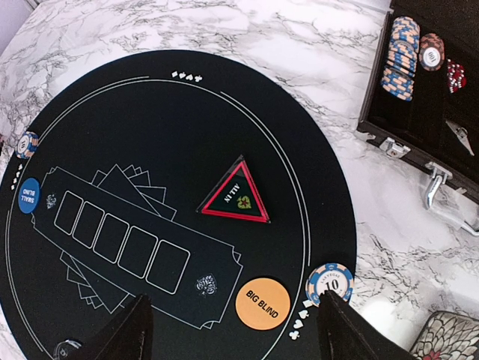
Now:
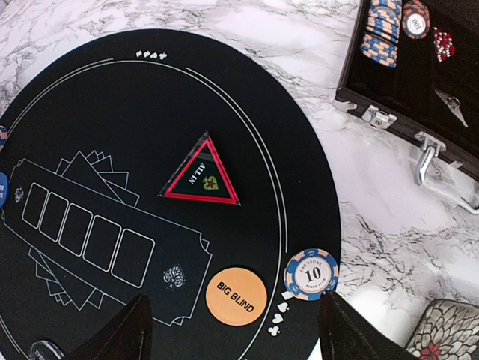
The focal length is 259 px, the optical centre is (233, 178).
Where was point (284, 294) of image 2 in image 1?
[304, 302]
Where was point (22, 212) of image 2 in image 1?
[55, 218]
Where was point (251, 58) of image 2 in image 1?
[281, 87]
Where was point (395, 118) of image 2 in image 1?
[409, 150]
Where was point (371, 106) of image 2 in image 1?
[388, 138]
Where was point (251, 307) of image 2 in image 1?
[276, 314]
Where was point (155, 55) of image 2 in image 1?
[190, 76]
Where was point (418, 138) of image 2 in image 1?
[428, 167]
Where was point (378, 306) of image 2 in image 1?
[386, 316]
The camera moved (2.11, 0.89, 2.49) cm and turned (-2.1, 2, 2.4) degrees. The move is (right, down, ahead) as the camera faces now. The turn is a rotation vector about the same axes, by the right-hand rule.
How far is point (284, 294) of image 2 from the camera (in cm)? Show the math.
In image 1: (304, 302)
Lens distortion: too large to triangulate
Depth: about 19.1 cm
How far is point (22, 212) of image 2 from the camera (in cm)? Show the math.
In image 1: (55, 218)
Lens distortion: too large to triangulate
Depth: about 23.0 cm
